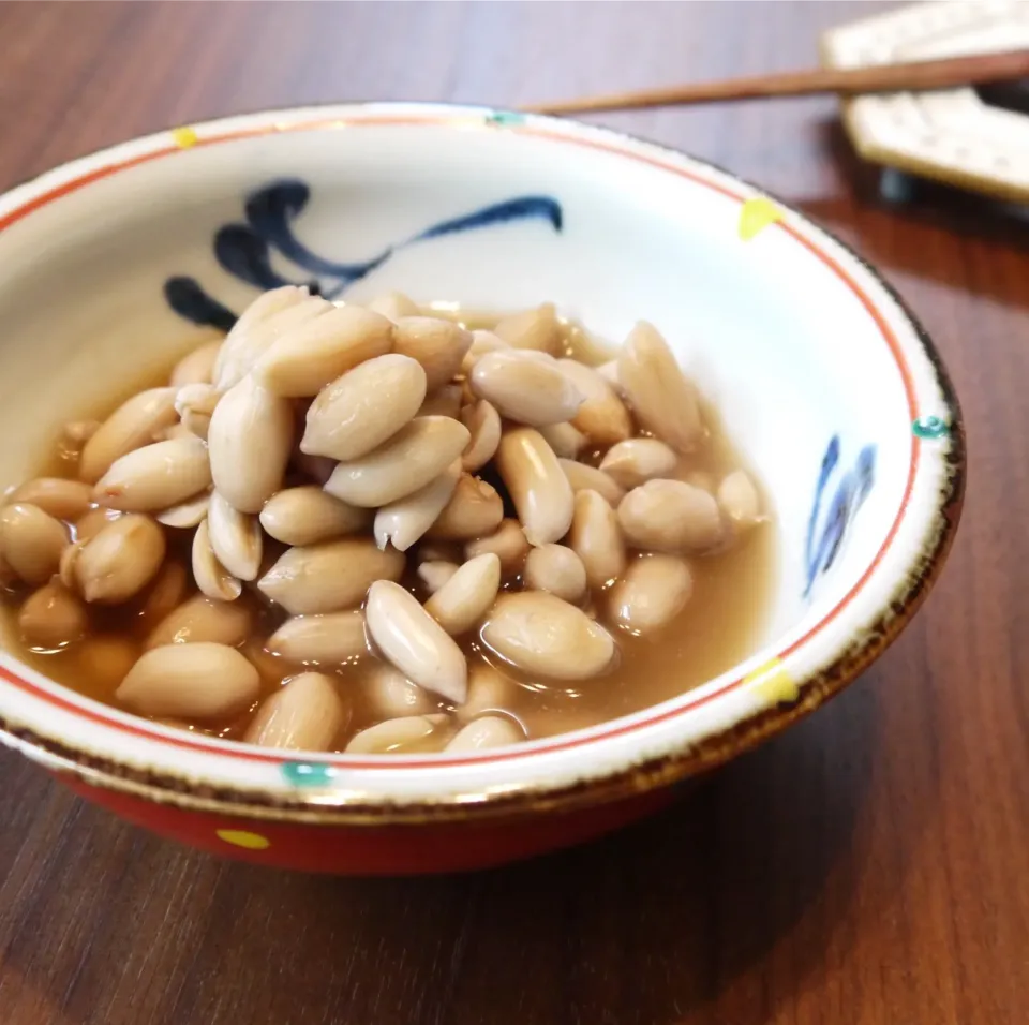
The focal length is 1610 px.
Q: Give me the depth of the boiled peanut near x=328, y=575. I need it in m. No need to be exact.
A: Approximately 0.21 meters.
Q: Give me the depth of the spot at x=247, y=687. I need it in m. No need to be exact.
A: Approximately 0.20 meters.
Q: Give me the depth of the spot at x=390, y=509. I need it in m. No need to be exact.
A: Approximately 0.21 meters.
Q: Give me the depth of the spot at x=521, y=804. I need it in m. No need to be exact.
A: Approximately 0.16 meters.
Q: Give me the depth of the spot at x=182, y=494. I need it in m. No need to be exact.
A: Approximately 0.22 meters.
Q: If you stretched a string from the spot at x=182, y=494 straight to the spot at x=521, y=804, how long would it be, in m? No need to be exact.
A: roughly 0.08 meters
